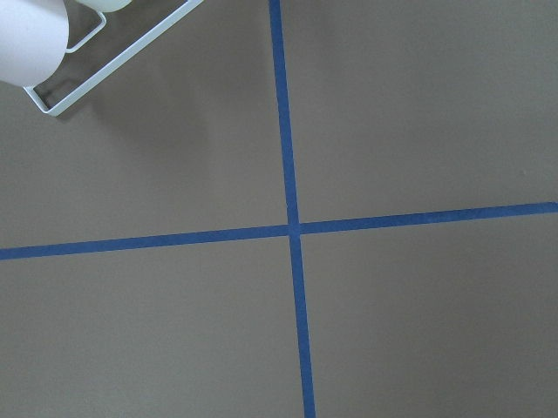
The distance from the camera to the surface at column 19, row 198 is 367 millimeters.
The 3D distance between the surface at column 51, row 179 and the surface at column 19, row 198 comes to 34 millimeters.
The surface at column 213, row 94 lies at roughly 359 millimeters from the camera.
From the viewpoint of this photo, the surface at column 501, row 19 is 351 millimeters away.
